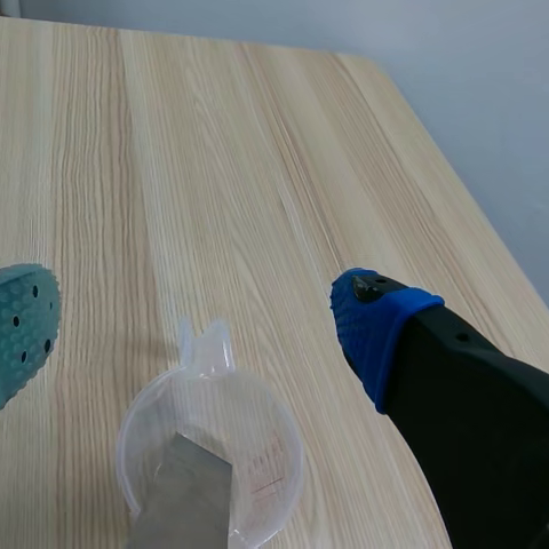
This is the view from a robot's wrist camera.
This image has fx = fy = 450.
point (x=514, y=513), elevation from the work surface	0.24 meters
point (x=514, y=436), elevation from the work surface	0.25 meters
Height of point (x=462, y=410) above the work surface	0.24 meters
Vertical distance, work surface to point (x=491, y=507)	0.24 meters
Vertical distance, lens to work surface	0.31 meters
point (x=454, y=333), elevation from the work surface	0.24 meters
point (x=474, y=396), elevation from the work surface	0.25 meters
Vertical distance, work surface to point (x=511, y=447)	0.25 meters
